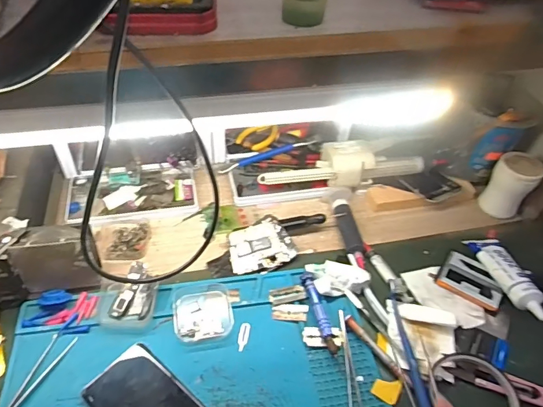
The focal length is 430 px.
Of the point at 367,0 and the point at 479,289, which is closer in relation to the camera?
the point at 367,0

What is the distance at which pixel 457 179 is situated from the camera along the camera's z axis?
2.175 ft

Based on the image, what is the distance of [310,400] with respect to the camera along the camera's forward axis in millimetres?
433

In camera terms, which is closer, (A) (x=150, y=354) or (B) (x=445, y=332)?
(A) (x=150, y=354)

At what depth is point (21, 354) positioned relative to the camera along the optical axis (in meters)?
0.439

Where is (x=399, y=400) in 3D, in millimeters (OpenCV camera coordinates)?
(130, 200, 443)

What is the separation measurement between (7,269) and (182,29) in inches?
12.34

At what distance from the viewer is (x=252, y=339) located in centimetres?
47.1

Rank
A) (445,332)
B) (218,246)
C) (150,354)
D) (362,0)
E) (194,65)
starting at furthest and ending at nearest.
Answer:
(218,246) → (445,332) → (150,354) → (362,0) → (194,65)

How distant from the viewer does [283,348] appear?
1.531ft

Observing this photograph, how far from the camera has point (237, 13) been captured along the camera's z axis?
1.179 feet

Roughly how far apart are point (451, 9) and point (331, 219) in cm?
30.3

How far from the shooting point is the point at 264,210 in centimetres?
61.6

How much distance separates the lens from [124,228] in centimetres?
55.6

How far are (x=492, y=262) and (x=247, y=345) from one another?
320 millimetres

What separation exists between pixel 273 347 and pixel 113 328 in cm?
17.7

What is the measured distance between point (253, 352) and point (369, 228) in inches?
9.67

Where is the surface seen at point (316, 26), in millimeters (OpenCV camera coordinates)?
(36, -145, 352)

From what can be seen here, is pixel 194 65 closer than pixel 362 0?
Yes

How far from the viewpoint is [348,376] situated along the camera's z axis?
44.4cm

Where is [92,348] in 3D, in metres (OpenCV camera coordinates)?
(-0.191, 0.155, 0.449)

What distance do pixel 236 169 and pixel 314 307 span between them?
0.873 feet

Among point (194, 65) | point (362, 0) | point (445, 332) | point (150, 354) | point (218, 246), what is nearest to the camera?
point (194, 65)
